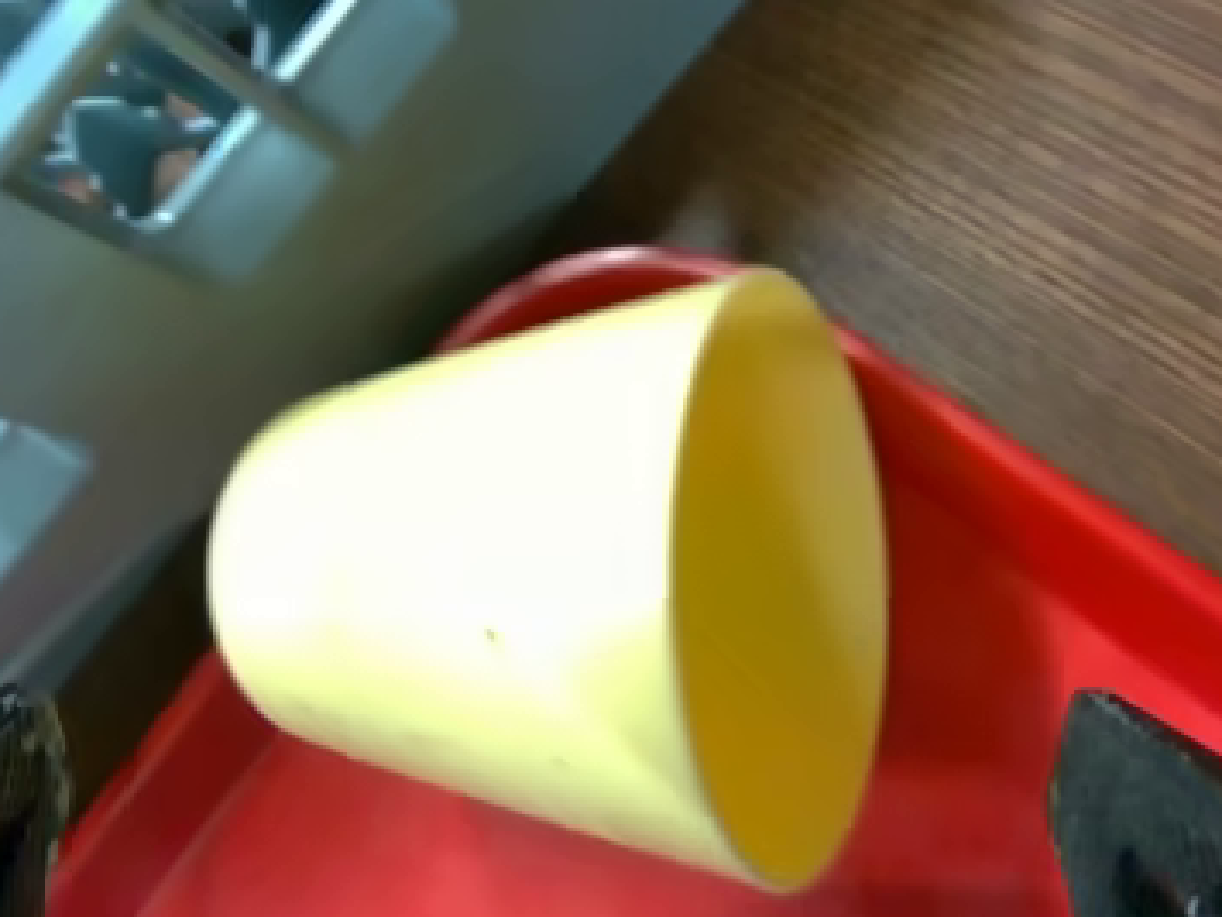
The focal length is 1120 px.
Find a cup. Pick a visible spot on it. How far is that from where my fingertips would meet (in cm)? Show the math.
Where the fingertips would meet: pixel (553, 743), depth ≈ 9.5 cm
Cup: pixel (550, 619), depth ≈ 12.4 cm
Forward = object depth - fingertip depth = 12.4 - 9.5 = 2.9 cm
Right of the fingertips ≈ 0.0 cm
Down from the fingertips ≈ -0.3 cm
Distance = √(forward² + right² + down²) = √(2.9² + 0.0² + (-0.3)²) = 2.9 cm
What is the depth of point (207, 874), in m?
0.217
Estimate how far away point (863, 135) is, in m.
0.201
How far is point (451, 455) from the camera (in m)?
0.140
